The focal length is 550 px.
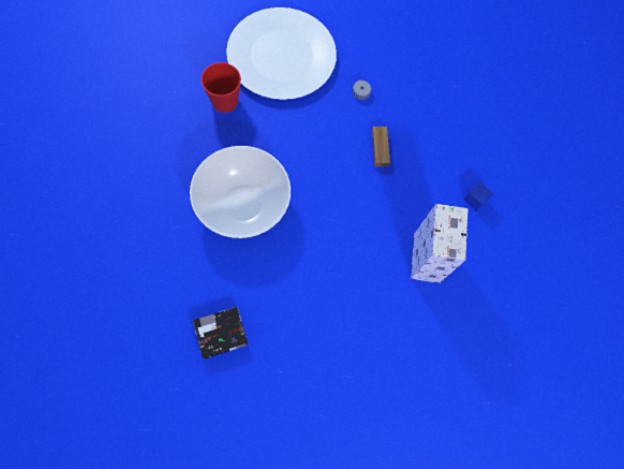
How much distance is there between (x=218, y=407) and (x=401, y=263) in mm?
423

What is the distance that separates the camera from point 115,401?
3.123ft

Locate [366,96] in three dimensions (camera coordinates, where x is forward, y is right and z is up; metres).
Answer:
(1.165, 0.114, 0.292)

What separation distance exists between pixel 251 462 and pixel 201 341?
0.217 meters

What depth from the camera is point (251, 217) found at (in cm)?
106.9

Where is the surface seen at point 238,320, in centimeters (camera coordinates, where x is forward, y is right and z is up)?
(98.6, -13.0, -15.2)

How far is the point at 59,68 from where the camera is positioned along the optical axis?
1154 millimetres

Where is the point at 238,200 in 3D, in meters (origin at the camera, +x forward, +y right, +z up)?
(1.078, -0.143, 0.067)

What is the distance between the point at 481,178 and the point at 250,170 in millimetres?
471

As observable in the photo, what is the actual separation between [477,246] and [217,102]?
58.6 cm

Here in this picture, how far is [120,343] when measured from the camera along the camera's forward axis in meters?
0.983

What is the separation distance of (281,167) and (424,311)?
379mm

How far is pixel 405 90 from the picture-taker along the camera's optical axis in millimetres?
1186

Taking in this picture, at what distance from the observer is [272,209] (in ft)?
3.487

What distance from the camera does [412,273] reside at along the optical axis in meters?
1.044

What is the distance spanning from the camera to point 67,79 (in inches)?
45.11

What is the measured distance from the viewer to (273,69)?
1.179 meters

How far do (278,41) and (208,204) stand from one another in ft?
1.347
